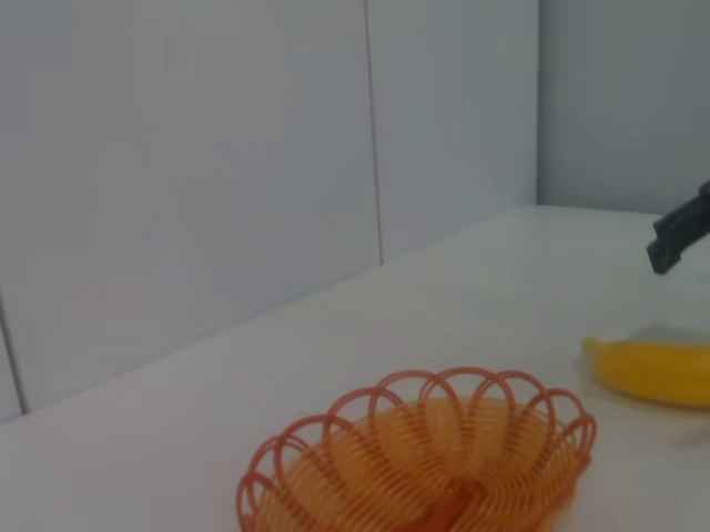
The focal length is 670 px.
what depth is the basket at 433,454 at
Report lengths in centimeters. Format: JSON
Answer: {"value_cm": 34.6}
